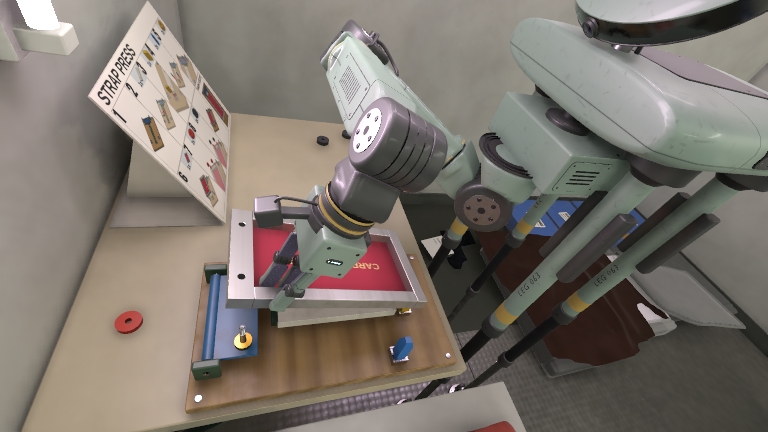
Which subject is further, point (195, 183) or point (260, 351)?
point (195, 183)

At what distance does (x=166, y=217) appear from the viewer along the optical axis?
651 millimetres

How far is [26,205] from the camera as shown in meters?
0.407

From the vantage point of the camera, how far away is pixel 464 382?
1463 millimetres

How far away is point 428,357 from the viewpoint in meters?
0.574

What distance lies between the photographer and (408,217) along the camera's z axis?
213.5 cm

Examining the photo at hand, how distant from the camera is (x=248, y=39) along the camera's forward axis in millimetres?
1297

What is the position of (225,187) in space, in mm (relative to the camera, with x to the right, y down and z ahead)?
(-353, -64, 736)

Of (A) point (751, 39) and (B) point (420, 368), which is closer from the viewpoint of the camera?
(B) point (420, 368)

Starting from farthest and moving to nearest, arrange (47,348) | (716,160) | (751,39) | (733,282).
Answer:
1. (733,282)
2. (751,39)
3. (47,348)
4. (716,160)

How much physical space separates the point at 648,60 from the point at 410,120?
447 mm

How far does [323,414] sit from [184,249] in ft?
3.053

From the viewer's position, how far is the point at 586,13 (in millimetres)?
450

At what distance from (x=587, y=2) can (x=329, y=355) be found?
2.087ft

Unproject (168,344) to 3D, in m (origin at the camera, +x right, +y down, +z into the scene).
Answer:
(-0.326, 0.194, 0.499)

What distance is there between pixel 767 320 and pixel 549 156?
279.8 cm

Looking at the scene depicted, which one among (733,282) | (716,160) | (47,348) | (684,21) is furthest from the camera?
(733,282)

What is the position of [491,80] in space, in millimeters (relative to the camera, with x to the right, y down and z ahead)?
(554, -698, 1702)

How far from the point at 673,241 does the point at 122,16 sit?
48.14 inches

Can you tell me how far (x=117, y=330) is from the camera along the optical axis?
0.490 meters

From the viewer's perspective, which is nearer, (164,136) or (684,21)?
(684,21)

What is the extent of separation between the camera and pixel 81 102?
0.533 m

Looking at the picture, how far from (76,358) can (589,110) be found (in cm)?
80.0
